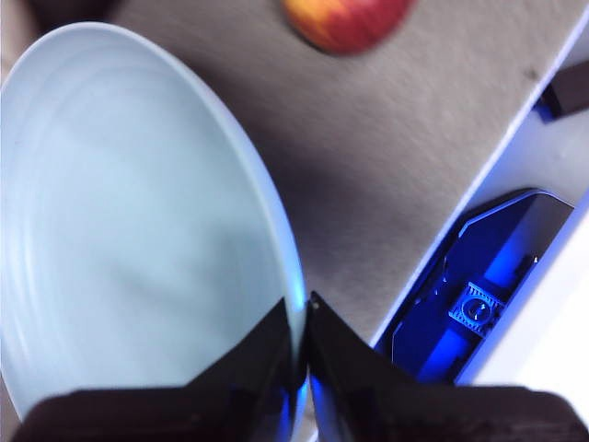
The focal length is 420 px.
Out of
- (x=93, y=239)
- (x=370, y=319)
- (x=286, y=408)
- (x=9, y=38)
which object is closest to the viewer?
(x=286, y=408)

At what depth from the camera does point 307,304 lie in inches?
4.69

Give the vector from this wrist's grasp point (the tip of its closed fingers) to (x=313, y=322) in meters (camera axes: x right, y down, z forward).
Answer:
(0.003, -0.001, -0.025)

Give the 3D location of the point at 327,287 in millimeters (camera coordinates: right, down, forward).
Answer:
(15, 40, 251)

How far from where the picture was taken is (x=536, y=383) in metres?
0.234

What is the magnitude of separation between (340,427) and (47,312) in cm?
20.4

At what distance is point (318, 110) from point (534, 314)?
17.3cm

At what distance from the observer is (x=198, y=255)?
178 mm

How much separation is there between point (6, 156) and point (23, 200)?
0.024 m

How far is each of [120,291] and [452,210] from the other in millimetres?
184

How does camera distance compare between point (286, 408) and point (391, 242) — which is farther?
point (391, 242)

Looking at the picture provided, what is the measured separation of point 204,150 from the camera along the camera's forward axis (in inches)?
6.35

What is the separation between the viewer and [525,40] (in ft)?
0.772

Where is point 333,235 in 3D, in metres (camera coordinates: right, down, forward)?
(0.020, 0.008, 0.253)

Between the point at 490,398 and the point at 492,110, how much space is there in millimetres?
219

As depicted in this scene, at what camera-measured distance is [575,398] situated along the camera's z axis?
0.231 meters

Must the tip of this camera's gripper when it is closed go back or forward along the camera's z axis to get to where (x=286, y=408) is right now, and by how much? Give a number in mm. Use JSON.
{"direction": "back", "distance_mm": 25}

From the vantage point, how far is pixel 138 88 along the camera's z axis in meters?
0.173

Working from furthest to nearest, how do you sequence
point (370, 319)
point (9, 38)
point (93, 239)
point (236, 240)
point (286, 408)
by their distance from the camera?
point (9, 38), point (370, 319), point (93, 239), point (236, 240), point (286, 408)

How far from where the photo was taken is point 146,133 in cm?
17.9

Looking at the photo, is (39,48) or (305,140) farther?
(305,140)

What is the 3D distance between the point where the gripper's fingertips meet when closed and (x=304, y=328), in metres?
0.019

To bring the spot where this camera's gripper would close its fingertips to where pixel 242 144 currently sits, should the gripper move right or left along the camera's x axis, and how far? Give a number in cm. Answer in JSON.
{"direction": "left", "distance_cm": 1.8}

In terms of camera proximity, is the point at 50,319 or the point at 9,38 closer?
the point at 50,319

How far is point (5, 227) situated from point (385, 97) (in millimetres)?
225

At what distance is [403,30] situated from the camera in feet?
0.829

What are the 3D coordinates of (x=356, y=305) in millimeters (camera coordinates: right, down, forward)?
(33, 49, 247)
